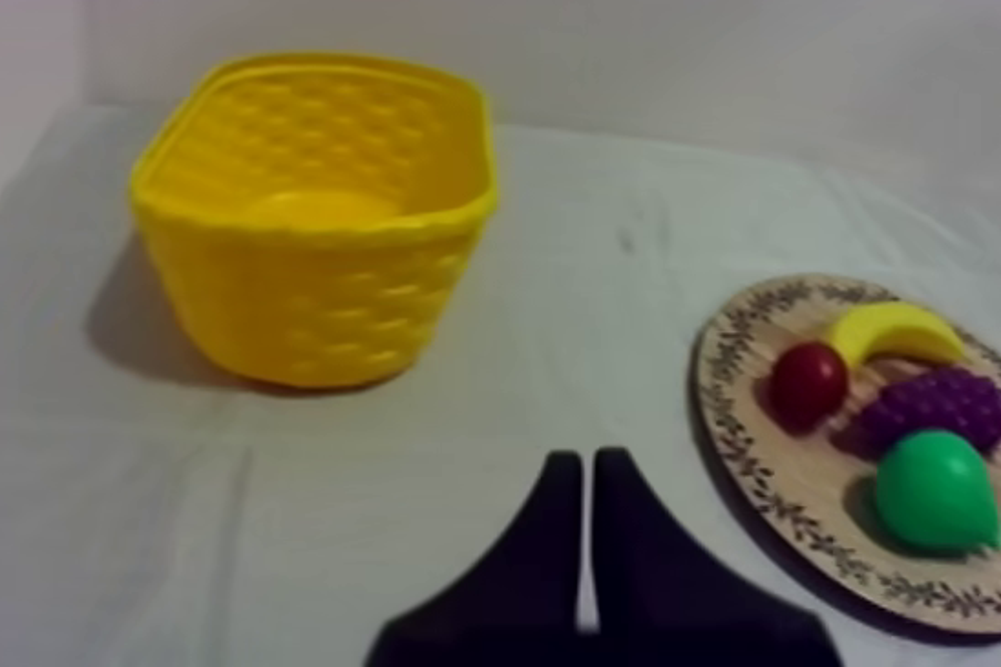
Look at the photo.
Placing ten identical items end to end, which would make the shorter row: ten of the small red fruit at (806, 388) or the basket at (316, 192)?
the small red fruit

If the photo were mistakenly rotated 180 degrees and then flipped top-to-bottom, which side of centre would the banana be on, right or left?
left

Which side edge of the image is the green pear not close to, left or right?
left

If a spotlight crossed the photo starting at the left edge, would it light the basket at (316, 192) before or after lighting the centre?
before

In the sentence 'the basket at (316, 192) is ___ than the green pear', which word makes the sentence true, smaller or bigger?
bigger

